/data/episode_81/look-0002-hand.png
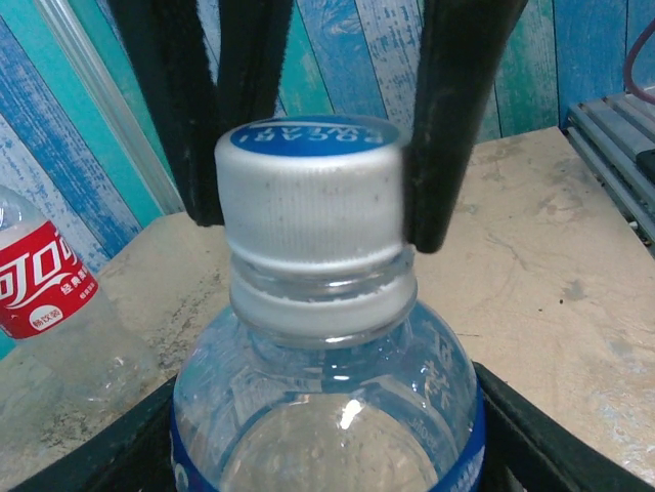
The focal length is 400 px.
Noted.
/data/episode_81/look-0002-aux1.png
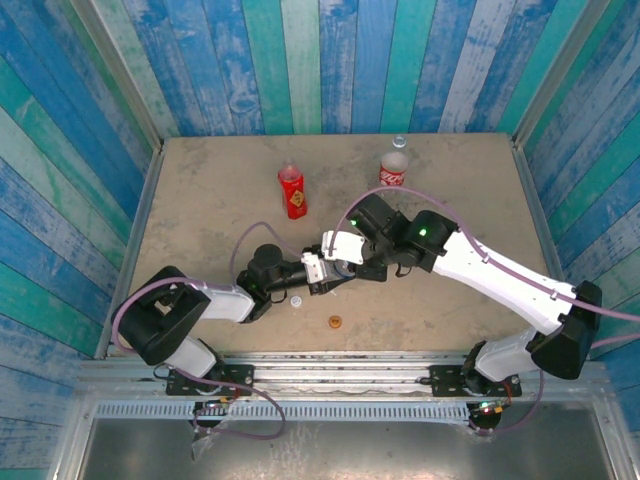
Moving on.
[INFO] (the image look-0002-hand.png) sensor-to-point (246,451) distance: 6.3 cm
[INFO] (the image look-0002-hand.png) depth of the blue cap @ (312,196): 4.8 cm
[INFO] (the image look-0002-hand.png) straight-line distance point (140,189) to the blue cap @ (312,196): 82.5 cm
